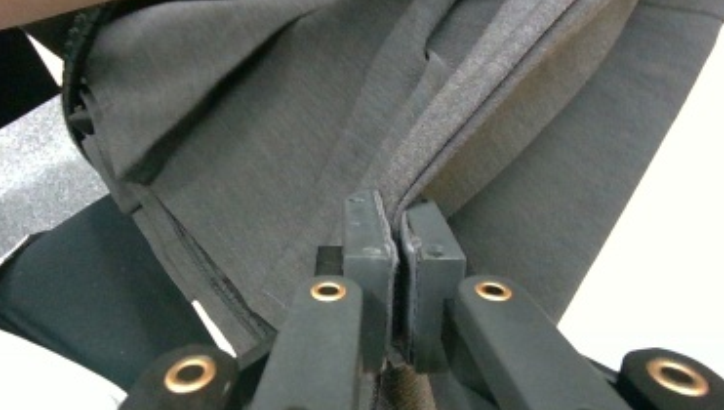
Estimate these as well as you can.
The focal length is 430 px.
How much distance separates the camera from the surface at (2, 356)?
26.6 cm.

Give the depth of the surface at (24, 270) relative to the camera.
30.1 cm.

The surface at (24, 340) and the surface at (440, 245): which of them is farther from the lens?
The surface at (24, 340).

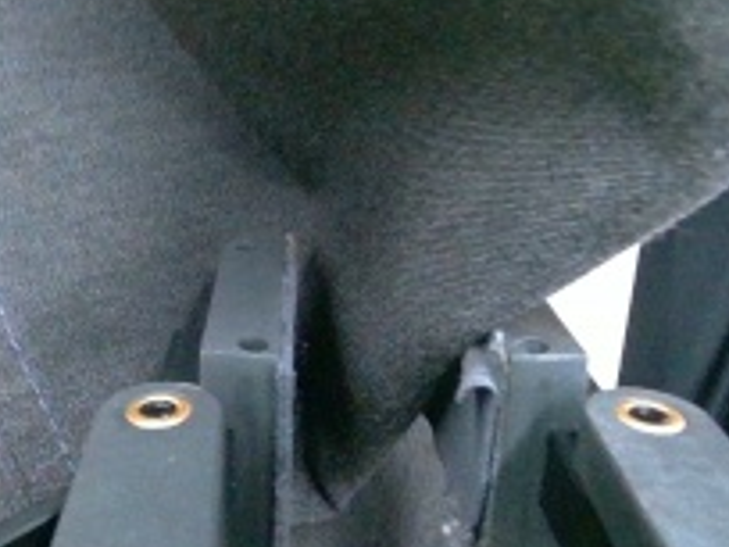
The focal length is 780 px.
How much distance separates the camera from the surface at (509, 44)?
8.2 cm.

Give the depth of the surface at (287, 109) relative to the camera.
11.1 cm.

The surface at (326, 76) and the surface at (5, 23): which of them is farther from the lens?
The surface at (5, 23).

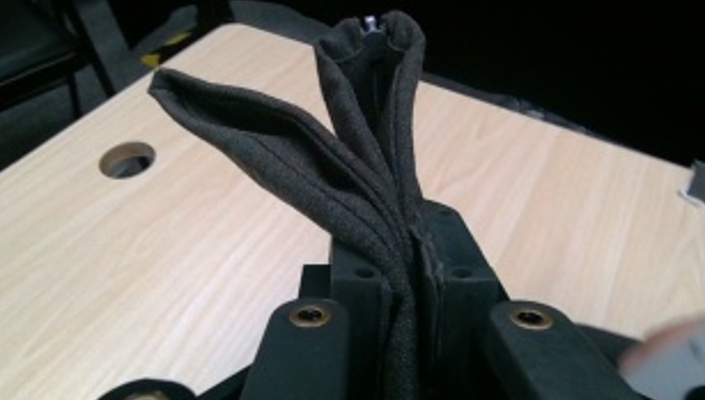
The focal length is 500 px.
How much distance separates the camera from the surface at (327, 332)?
6.8 cm.

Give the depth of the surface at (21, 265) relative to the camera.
37.2 cm.

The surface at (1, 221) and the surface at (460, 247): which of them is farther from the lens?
The surface at (1, 221).

